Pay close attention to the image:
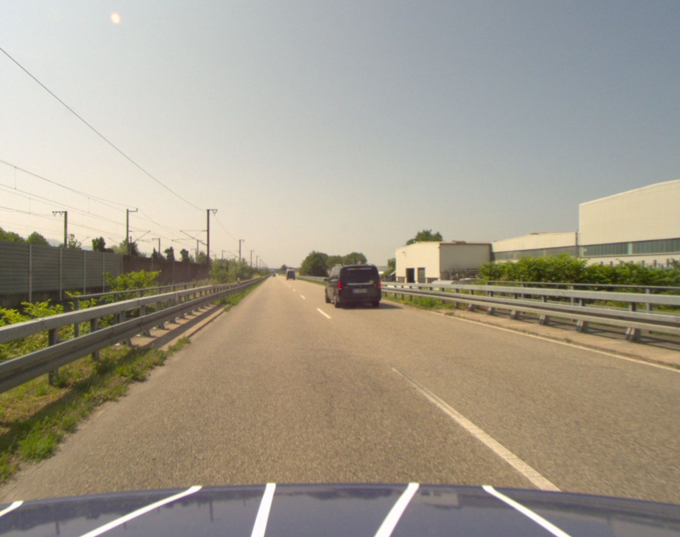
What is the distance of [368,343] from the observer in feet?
35.2

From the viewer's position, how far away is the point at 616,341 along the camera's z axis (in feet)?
35.3

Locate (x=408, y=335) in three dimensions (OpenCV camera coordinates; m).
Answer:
(1.70, 1.85, 11.95)

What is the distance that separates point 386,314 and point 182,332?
8.19m

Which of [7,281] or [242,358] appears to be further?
[7,281]

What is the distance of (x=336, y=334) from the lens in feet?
40.6

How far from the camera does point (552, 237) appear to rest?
62967 millimetres

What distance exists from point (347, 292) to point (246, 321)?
392cm

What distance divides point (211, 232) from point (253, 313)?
48220mm

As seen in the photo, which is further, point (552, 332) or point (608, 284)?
point (608, 284)

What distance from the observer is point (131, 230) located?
197 ft

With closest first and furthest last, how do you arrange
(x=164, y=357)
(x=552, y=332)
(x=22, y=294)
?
(x=164, y=357)
(x=552, y=332)
(x=22, y=294)

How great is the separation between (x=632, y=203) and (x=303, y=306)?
43.7 m

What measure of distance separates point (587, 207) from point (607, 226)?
13.3ft

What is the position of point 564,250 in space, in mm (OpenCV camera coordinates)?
(28202, -2197, 60993)

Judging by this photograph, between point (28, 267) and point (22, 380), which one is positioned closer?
point (22, 380)

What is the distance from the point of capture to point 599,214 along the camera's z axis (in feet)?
183

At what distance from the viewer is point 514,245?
233ft

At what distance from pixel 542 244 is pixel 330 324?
5737cm

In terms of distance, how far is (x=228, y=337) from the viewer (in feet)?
35.4

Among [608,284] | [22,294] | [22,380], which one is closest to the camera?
[22,380]

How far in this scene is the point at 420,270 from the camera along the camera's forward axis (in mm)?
82705

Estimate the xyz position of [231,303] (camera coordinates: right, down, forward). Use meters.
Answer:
(-5.67, 1.77, 20.55)
